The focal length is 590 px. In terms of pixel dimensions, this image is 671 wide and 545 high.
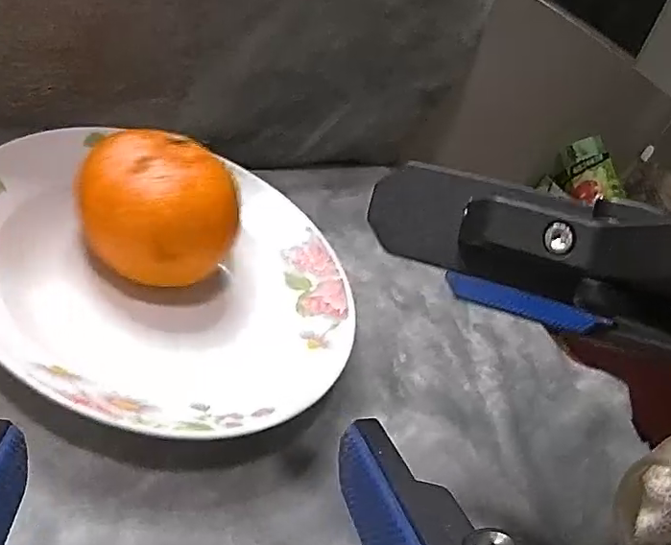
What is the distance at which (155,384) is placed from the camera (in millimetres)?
208

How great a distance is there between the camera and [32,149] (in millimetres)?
246

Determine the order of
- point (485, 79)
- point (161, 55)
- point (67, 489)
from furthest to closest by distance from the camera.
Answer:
point (485, 79) → point (161, 55) → point (67, 489)

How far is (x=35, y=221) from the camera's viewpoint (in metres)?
0.236

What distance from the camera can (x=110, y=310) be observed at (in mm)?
233

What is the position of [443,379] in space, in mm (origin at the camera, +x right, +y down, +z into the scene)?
(59, 55, 306)

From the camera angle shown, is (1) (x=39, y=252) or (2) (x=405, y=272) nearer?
(1) (x=39, y=252)

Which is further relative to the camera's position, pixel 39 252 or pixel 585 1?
pixel 585 1

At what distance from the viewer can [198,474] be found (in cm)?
20.1

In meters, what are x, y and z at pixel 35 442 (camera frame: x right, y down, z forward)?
(-0.100, 0.059, 0.177)

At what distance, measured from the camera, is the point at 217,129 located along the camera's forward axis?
33.2 cm

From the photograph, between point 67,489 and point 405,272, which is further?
point 405,272

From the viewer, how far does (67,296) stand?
0.225m

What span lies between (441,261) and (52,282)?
17.7cm

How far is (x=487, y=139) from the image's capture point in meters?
0.592

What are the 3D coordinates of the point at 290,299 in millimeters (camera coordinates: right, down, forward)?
(-21, 12, 270)

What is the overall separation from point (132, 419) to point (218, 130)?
208mm

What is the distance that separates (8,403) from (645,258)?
0.195 metres

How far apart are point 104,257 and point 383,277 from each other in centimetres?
17.6

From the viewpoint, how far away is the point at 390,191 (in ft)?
0.386

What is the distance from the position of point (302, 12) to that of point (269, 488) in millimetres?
249

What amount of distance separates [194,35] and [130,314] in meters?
0.146

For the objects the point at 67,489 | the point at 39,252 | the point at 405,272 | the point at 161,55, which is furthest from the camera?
the point at 405,272
